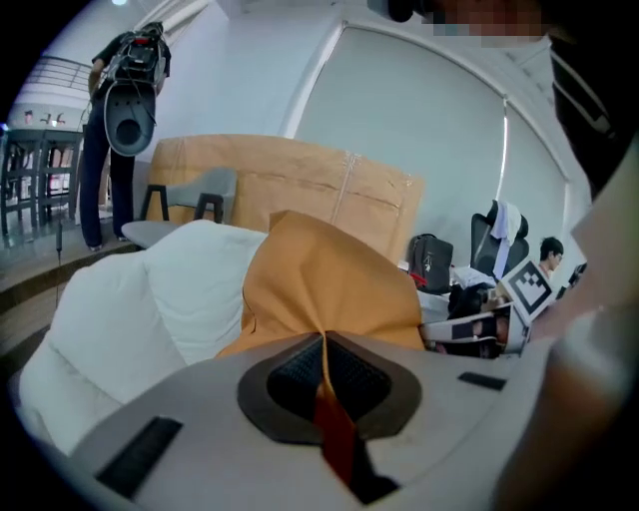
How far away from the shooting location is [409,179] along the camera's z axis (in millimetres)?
679

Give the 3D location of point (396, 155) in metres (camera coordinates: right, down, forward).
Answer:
(0.501, -0.671, 0.832)

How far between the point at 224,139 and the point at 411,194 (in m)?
1.145

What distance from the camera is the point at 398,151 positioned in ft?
2.702

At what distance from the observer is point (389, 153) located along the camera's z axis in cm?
83.4

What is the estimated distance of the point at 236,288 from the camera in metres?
0.307

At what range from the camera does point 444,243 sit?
0.907 metres

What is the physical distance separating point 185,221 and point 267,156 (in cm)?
67.9

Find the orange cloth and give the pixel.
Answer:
(324, 290)

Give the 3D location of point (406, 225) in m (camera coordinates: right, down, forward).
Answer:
(0.455, -0.163, 0.733)

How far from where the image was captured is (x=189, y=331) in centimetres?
22.6

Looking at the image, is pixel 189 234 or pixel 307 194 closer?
pixel 189 234

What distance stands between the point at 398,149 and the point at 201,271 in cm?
120.7

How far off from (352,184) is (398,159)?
471mm

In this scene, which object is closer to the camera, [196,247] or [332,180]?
[196,247]

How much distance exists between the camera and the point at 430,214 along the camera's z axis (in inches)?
36.09

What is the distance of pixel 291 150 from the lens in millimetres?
691

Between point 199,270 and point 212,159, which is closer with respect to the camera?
point 199,270
